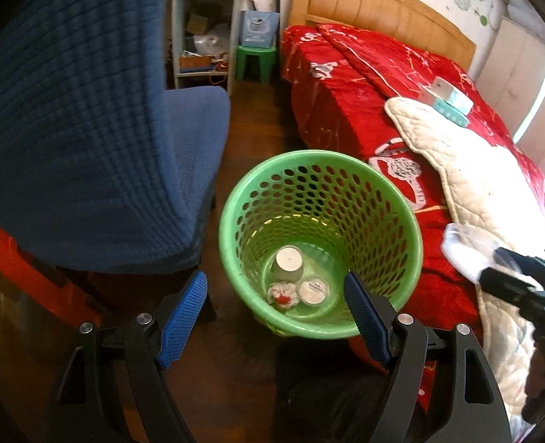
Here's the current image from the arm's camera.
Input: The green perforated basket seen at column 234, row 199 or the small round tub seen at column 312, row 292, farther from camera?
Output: The small round tub
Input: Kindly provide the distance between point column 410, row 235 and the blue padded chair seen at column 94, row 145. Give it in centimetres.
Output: 35.1 centimetres
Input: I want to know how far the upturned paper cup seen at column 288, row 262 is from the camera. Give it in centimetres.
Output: 41.1 centimetres
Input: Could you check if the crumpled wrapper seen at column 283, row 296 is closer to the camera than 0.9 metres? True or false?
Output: True
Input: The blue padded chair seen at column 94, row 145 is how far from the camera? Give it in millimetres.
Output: 89 millimetres
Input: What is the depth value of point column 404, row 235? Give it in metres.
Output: 0.279 metres
